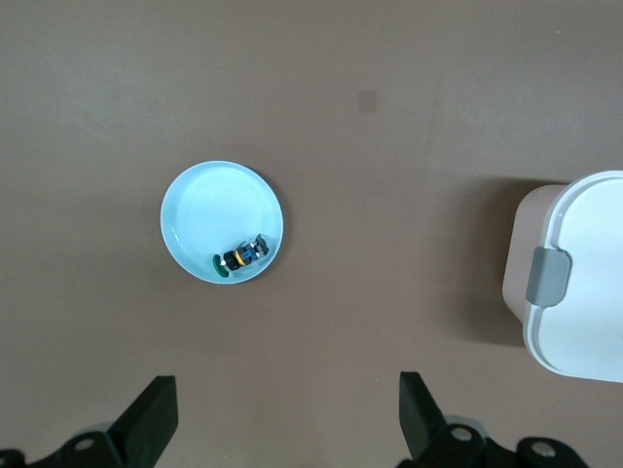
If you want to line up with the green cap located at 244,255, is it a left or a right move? Should be left.
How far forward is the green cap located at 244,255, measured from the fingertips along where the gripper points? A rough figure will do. Estimated 38cm.
